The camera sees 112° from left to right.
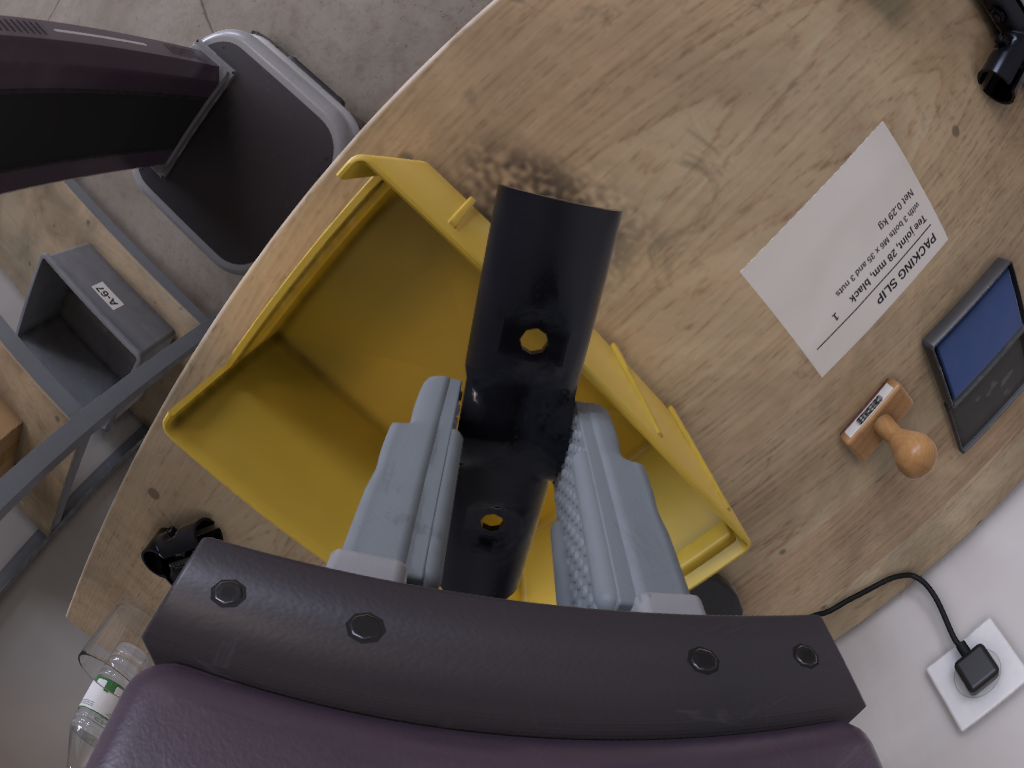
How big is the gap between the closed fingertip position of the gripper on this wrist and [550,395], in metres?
0.023

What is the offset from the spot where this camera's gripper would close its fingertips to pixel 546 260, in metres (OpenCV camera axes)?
(0.009, -0.043, -0.034)

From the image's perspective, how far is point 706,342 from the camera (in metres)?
0.311

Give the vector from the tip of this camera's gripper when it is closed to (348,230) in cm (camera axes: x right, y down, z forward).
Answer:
(-7.8, -8.8, 8.5)

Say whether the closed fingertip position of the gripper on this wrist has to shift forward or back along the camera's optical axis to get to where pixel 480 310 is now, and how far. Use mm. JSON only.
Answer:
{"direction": "back", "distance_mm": 19}

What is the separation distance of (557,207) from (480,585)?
12.0 centimetres

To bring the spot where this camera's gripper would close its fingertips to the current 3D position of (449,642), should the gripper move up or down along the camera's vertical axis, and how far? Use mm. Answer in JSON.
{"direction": "down", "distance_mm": 17}

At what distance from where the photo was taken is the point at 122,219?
110.2 centimetres

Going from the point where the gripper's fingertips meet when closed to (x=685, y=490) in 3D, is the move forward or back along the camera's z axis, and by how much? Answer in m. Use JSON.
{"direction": "forward", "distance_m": 0.129}

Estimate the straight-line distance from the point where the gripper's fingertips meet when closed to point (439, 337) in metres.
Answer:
0.164

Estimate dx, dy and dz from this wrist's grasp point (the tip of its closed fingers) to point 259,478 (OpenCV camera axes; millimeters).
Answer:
(-117, 30, 69)

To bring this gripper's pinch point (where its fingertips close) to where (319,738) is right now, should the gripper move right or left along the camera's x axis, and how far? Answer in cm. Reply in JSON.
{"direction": "left", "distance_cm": 1.8}

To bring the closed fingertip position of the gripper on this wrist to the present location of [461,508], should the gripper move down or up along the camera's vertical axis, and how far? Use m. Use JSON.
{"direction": "down", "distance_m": 0.024}

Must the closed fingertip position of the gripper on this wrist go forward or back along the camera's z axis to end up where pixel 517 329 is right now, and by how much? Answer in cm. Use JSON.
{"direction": "back", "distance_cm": 2.3}

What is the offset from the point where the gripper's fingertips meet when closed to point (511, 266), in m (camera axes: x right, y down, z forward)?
(0.001, -0.042, -0.030)

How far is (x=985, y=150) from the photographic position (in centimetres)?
24.5

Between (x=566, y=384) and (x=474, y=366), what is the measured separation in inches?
0.98

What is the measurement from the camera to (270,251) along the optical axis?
0.285m

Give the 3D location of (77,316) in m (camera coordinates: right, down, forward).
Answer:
(-1.220, -0.190, 1.107)

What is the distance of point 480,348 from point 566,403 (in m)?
0.028
